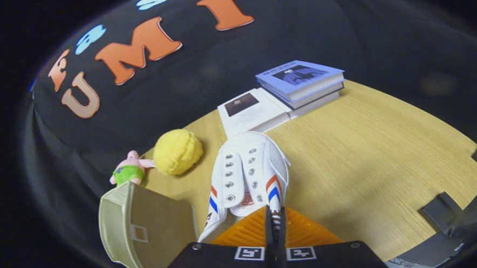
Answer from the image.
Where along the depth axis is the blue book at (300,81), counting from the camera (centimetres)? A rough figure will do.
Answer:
40 cm
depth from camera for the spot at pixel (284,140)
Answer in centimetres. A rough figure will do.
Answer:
39 cm
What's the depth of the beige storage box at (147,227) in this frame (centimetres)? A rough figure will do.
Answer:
23 cm
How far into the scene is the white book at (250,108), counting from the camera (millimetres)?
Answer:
524 mm
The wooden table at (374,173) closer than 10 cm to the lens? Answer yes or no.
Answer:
No
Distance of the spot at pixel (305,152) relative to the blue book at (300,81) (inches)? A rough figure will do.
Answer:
8 in
